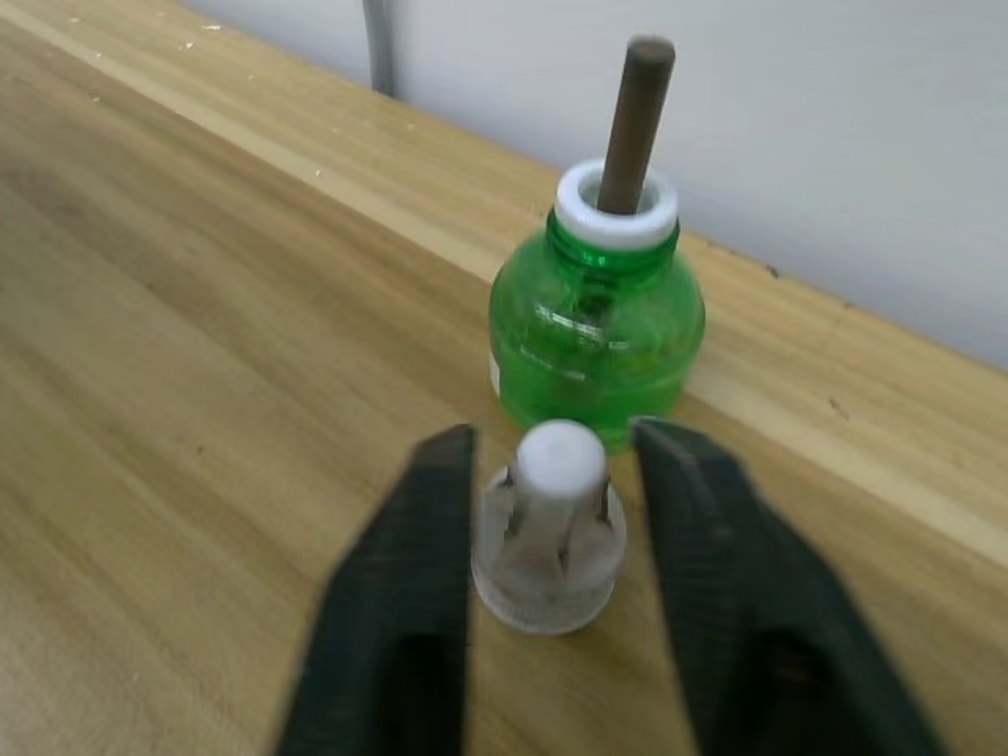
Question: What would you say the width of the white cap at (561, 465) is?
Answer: around 1.3 centimeters

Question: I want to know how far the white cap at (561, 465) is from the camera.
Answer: around 8.9 centimeters

